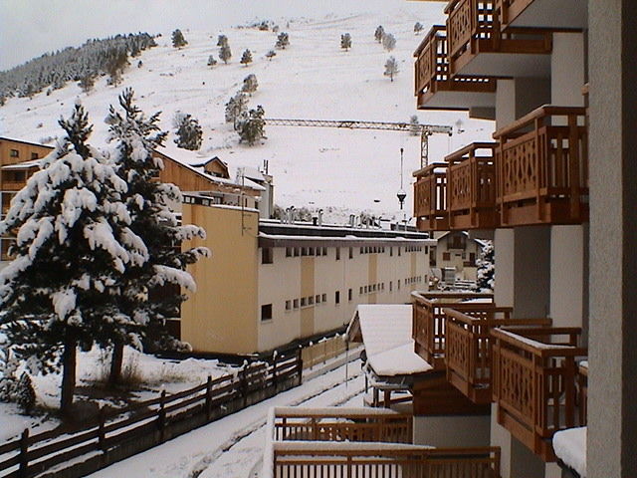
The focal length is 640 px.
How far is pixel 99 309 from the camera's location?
13.2 meters

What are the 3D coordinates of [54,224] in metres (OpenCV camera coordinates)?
(-5.43, -0.30, 13.09)

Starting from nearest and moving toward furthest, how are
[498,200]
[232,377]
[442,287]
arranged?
1. [498,200]
2. [232,377]
3. [442,287]

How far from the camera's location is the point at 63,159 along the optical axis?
13141 mm

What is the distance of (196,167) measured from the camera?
1412 inches

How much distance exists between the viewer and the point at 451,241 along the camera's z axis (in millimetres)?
47344

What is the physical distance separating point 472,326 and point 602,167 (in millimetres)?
5434

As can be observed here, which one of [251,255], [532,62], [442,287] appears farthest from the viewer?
[442,287]

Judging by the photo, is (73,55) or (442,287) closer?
(442,287)

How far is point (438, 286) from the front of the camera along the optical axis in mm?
38812

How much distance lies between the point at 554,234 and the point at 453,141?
5924cm

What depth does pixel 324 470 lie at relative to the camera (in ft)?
32.9

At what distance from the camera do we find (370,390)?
55.4ft

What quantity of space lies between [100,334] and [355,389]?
7.55 m

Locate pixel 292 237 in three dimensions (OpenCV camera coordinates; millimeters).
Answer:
(-859, -49, 20766)

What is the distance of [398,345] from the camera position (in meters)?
11.6

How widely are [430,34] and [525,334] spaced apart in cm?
499

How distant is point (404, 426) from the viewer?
1055 cm

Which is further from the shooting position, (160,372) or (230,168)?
(230,168)

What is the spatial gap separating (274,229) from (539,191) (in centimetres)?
1567

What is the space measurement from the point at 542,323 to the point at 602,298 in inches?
230

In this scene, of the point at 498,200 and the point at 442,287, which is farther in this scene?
the point at 442,287

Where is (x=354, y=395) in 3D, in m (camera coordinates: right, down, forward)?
(0.98, 4.22, 17.17)
